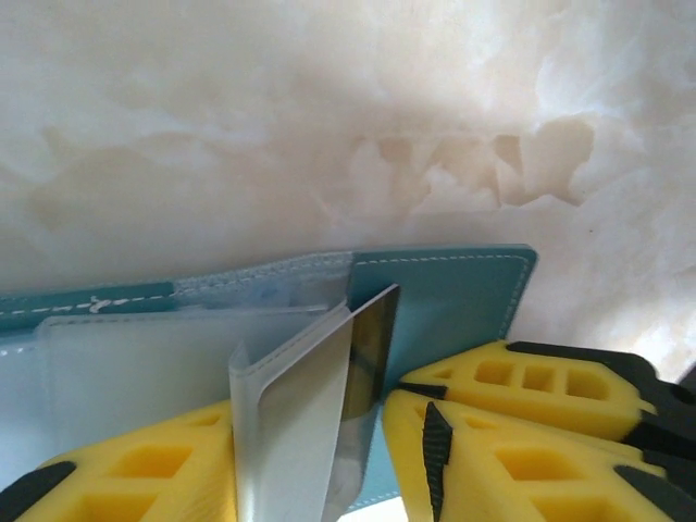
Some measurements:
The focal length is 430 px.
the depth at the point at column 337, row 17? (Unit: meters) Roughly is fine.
0.09 meters
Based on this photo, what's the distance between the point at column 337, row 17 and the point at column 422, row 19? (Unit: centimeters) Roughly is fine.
2 centimeters
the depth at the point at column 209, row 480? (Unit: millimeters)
62 millimeters
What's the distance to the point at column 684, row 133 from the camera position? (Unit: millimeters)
149 millimeters
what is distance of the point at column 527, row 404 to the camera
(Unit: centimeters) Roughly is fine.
11 centimeters
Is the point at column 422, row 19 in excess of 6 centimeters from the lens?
Yes
